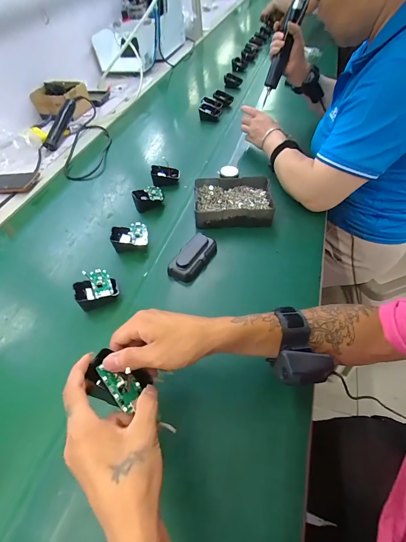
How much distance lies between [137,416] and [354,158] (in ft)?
1.756

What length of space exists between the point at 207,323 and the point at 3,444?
590 mm

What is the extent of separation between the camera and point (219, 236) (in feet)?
1.861

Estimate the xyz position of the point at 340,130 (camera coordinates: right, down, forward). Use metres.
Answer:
(0.253, -0.258, 0.527)

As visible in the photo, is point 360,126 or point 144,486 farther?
point 360,126

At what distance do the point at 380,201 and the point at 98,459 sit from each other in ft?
2.238

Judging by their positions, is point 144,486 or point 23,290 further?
point 23,290

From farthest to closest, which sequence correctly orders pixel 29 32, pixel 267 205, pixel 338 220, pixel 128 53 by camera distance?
pixel 128 53 > pixel 29 32 > pixel 338 220 > pixel 267 205

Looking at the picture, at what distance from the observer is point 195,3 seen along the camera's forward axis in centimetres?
150.1

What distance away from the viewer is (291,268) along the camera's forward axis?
571mm

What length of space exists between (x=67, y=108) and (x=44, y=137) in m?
0.144

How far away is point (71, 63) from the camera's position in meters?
1.153

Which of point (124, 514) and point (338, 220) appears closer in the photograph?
point (124, 514)

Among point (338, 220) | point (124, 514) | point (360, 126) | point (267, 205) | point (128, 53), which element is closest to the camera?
point (124, 514)

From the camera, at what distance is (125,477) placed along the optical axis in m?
0.217

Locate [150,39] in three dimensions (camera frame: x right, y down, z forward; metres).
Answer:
(-0.213, -0.947, 1.168)

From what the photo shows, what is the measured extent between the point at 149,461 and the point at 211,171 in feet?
2.723

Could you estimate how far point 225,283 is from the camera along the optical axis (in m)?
0.595

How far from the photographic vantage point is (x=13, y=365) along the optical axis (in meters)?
0.682

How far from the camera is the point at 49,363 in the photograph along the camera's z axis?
0.726 m

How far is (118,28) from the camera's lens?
125.3 centimetres

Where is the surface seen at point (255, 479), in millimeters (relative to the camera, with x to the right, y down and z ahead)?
(68, 267, 367)

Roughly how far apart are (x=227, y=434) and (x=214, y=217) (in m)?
0.373
